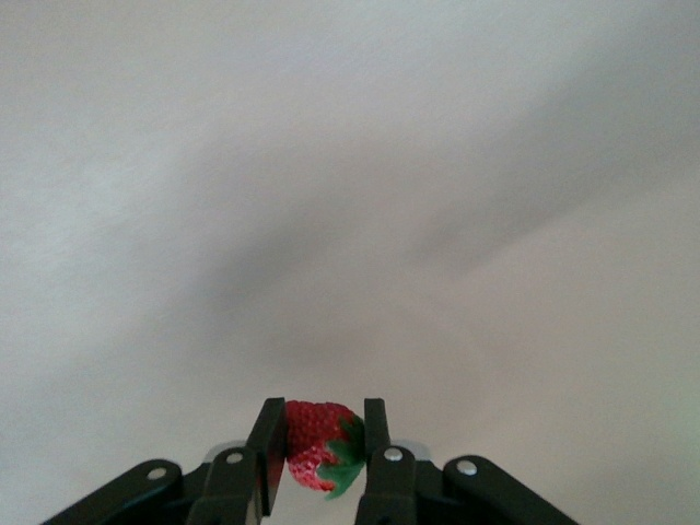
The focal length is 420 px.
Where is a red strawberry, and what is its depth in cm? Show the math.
Position in the image: (324, 431)
Endpoints: (324, 403), (324, 490)
Size in the image = 490 − 403 = 87 px
Physical size ≈ 3.0 cm
Distance from the camera = focal length × physical size ÷ size in the image = 420 × 3.0 ÷ 87 = 14.5 cm
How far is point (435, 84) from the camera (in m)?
0.224
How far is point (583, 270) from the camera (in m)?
0.270
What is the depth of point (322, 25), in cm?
21.2
